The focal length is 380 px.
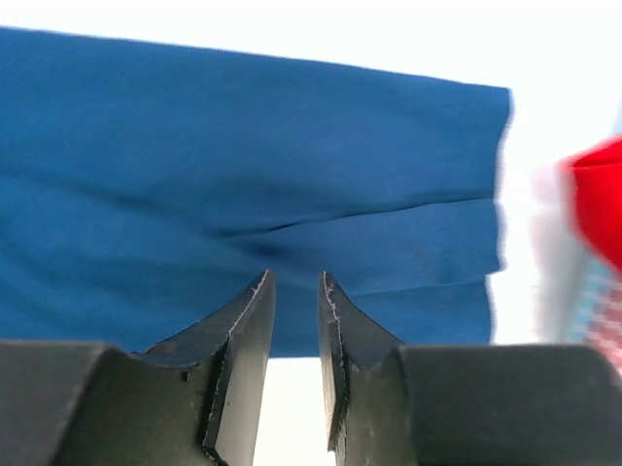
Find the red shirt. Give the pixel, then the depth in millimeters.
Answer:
[598, 194], 166 millimeters

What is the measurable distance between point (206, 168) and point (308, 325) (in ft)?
0.36

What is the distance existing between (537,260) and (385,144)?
0.13 metres

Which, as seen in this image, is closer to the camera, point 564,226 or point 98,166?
point 98,166

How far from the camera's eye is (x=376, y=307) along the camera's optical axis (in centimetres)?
23.2

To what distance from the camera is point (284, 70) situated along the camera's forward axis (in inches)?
8.22

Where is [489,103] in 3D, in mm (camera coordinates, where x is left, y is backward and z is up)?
(-106, -225, 81)

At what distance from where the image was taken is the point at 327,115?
216 mm

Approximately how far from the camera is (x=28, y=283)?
8.13 inches

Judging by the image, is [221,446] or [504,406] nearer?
[504,406]

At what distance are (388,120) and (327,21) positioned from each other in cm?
6.5

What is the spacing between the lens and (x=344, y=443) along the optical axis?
70 millimetres

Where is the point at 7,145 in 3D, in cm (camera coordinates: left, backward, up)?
(15.9, -19.7, 4.9)

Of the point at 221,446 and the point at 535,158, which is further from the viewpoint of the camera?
the point at 535,158

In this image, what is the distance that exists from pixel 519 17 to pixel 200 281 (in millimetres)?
243

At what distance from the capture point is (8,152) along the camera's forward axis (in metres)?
0.20

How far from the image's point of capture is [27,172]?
200 mm

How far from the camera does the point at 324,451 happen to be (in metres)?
0.24
